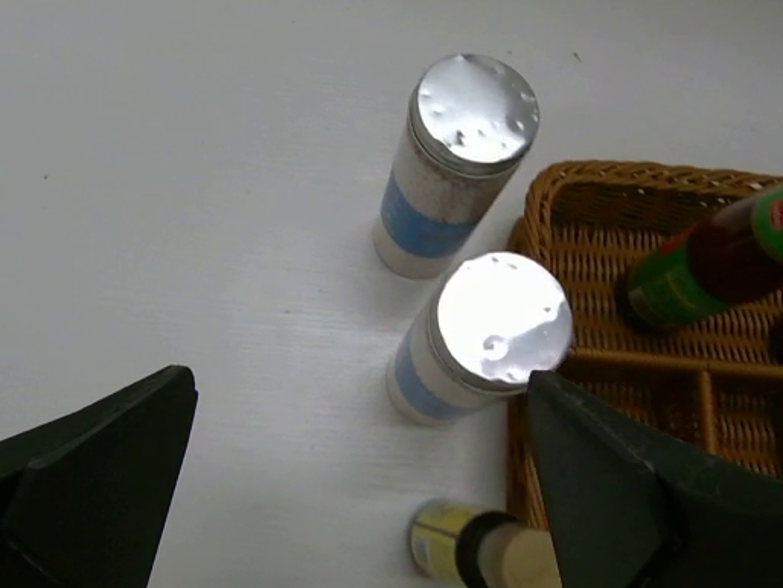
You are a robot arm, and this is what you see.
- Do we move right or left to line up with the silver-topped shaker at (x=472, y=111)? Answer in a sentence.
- To line up with the silver-topped shaker at (x=472, y=111), the gripper must shift right.
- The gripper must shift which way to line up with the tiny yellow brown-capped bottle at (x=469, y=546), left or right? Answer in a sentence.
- In the photo, the tiny yellow brown-capped bottle at (x=469, y=546) is found to the right of the gripper.
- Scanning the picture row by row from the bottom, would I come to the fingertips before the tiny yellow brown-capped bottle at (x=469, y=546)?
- No.
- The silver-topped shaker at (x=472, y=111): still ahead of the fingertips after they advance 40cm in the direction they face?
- No
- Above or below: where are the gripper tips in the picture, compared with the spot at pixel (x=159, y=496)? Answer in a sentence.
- The gripper tips appear above the spot at pixel (x=159, y=496) in the picture.
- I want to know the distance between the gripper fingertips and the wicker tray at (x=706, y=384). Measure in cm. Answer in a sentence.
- The wicker tray at (x=706, y=384) is located 27.2cm from the end effector's fingertips.
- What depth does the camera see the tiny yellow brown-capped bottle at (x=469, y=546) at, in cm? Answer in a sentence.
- The tiny yellow brown-capped bottle at (x=469, y=546) appears at a camera distance of 25.1cm.
